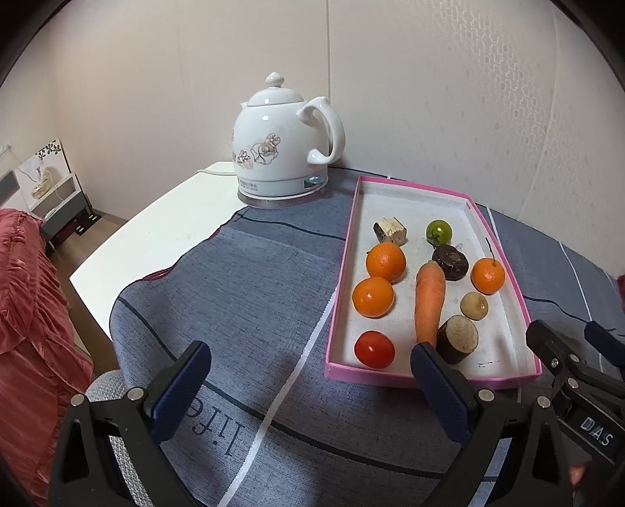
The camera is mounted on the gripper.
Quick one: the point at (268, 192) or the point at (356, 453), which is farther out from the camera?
the point at (268, 192)

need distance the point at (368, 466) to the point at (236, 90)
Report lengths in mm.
608 mm

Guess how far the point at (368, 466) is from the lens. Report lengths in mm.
114 mm

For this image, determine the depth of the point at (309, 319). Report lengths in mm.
202 mm

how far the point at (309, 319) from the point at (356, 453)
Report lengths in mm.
116 mm

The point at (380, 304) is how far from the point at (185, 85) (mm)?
651 mm

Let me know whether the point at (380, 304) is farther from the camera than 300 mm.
no

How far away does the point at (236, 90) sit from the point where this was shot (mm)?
382 mm

